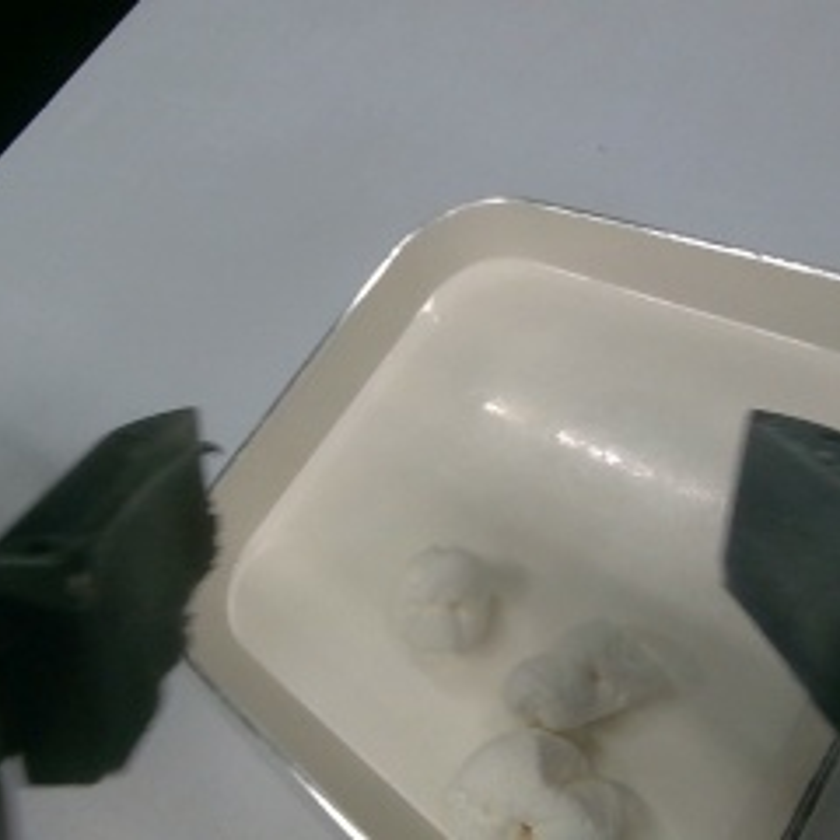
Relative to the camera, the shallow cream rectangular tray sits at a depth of 20.0 cm.
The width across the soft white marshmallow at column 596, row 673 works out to 1.7 cm.
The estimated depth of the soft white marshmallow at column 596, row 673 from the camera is 15.6 cm.
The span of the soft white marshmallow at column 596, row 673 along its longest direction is 3.1 cm.
